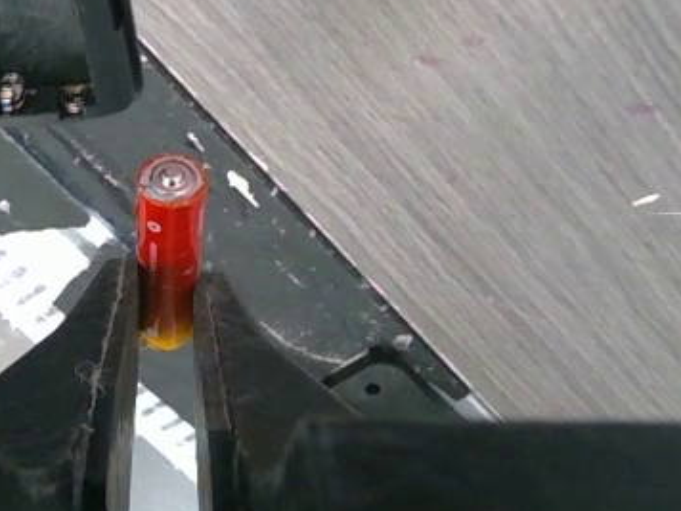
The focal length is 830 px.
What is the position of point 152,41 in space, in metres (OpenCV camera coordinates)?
(-0.065, -0.074, 0.274)

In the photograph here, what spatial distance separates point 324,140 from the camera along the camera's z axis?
29.7 cm

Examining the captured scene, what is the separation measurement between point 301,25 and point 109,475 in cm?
20.9

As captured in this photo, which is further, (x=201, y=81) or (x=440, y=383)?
(x=440, y=383)

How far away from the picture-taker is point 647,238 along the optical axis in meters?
0.322

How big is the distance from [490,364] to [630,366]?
0.053 meters

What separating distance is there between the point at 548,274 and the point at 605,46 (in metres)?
0.089

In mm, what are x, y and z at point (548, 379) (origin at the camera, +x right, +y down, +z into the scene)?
(81, 49, 359)

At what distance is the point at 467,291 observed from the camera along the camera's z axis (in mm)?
333

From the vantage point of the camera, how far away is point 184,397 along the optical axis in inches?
14.06

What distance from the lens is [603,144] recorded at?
301mm

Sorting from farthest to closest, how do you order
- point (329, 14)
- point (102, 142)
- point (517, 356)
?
point (517, 356) → point (102, 142) → point (329, 14)

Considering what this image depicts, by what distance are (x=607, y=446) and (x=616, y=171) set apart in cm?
28.4

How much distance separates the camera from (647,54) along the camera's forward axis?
0.284 metres

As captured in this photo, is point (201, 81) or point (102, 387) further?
point (201, 81)

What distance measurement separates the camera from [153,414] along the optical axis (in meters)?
0.364

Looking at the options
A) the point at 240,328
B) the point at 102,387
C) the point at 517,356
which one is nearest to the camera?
the point at 102,387

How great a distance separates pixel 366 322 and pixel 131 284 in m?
0.221

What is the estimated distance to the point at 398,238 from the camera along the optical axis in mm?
320

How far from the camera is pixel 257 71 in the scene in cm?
28.1

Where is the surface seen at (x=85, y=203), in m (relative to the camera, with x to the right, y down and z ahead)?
(-0.098, -0.019, 0.306)

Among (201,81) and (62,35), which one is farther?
(201,81)
